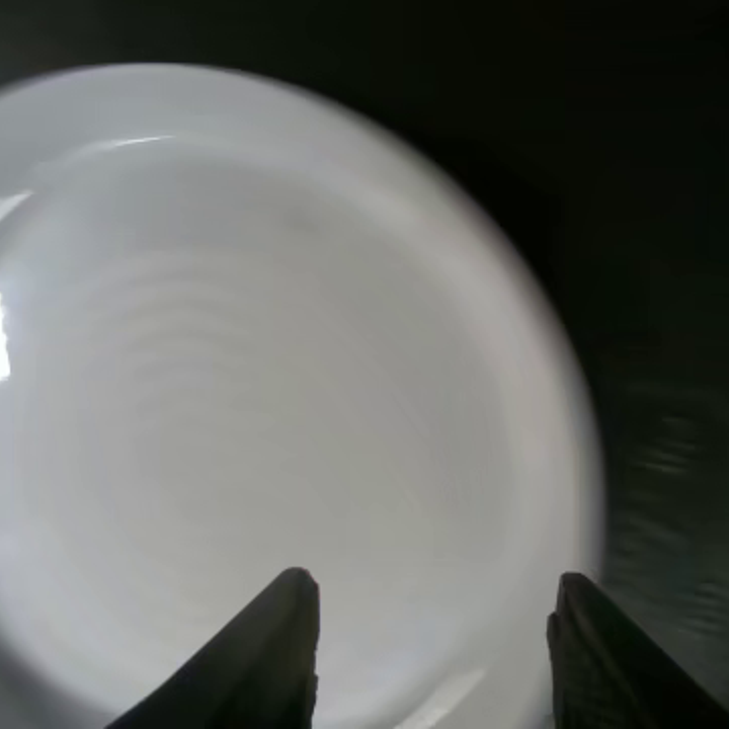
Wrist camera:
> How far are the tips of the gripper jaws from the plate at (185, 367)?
about 9.8 centimeters
